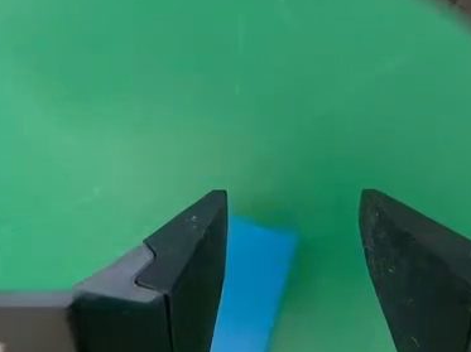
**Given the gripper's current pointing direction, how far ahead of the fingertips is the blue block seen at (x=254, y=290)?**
It's 0.018 meters.

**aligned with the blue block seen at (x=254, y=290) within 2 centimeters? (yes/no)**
no

